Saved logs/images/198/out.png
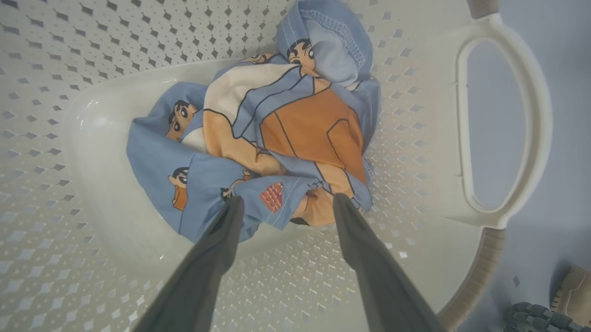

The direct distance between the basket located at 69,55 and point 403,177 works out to 9.5 inches.
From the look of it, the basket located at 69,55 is 4.9 inches from the camera.
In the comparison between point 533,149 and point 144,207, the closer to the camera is point 533,149.
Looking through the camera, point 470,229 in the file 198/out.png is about 5.5 inches away.
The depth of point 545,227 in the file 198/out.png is 15.7 inches.
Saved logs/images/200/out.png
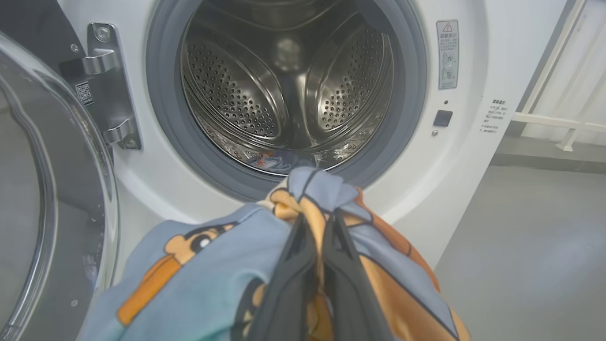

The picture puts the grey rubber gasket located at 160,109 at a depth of 13.1 inches.
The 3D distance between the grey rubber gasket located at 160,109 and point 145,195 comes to 4.8 inches.
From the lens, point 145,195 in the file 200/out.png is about 15.1 inches away.
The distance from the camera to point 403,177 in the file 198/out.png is 7.2 inches.
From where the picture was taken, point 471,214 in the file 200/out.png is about 36.4 inches away.
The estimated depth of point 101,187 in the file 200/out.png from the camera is 8.1 inches.
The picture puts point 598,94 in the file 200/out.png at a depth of 48.3 inches.
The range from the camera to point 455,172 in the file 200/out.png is 15.5 inches.
